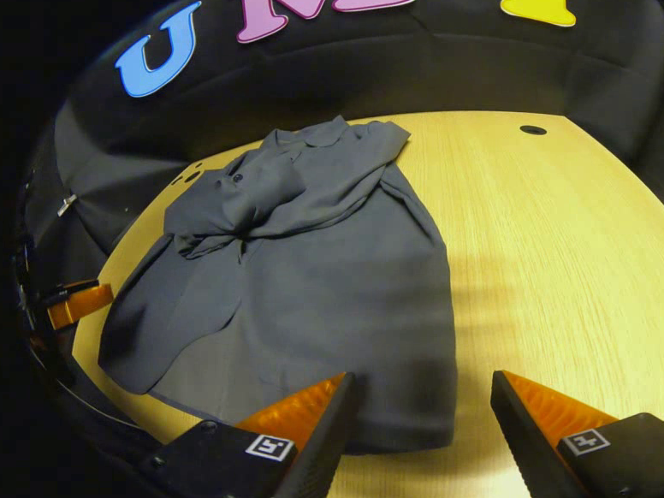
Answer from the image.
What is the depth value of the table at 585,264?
Approximately 166 millimeters.
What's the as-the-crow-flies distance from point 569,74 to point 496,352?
Approximately 683 millimeters.
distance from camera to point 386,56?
Approximately 439 millimeters.
